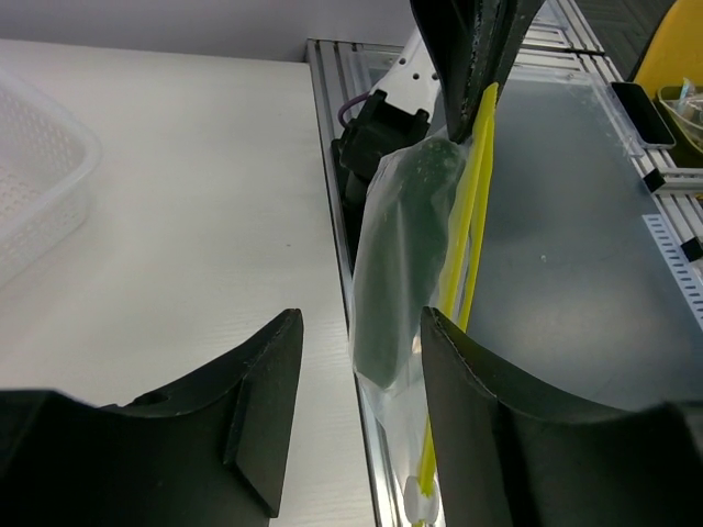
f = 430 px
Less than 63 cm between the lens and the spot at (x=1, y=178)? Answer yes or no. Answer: yes
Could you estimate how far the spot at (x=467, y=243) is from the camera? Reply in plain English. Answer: The spot at (x=467, y=243) lies at roughly 15.6 cm from the camera.
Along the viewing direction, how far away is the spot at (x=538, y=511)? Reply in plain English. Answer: The spot at (x=538, y=511) has a depth from the camera of 5.7 cm.
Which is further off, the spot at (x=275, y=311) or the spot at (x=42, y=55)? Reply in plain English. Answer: Of the spot at (x=275, y=311) and the spot at (x=42, y=55), the more distant from the viewpoint is the spot at (x=42, y=55).
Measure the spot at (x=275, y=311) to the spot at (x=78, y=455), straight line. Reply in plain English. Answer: The real-world distance between the spot at (x=275, y=311) and the spot at (x=78, y=455) is approximately 41.8 cm.
